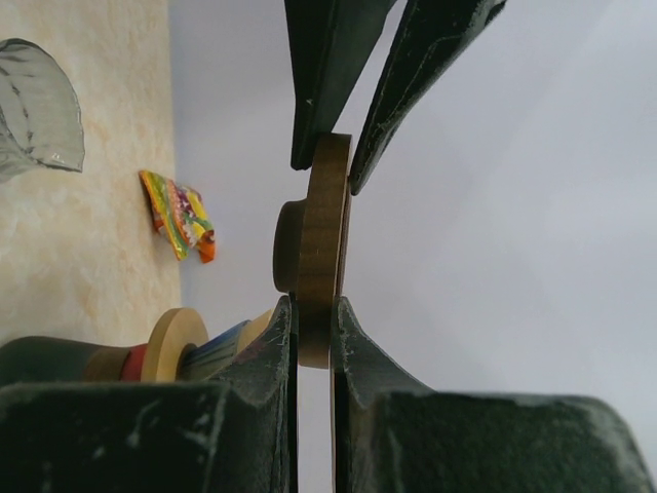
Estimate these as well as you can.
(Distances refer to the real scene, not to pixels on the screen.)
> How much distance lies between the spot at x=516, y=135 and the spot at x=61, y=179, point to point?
The real-world distance between the spot at x=516, y=135 and the spot at x=61, y=179 is approximately 66.3 cm.
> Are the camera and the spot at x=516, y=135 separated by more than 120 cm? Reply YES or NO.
NO
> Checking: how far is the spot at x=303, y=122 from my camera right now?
Seen from the camera, the spot at x=303, y=122 lies at a depth of 15.3 cm.
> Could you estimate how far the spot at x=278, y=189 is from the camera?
The spot at x=278, y=189 lies at roughly 70.4 cm from the camera.
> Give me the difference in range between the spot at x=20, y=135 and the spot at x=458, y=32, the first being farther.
The front-to-back separation from the spot at x=458, y=32 back to the spot at x=20, y=135 is 16.1 cm.
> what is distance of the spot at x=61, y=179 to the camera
The spot at x=61, y=179 sits 40.0 cm from the camera.
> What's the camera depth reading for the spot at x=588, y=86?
The camera is separated from the spot at x=588, y=86 by 67.2 cm.
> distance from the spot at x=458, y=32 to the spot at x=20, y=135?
Measured in 3D, the distance from the spot at x=458, y=32 to the spot at x=20, y=135 is 30.3 cm.
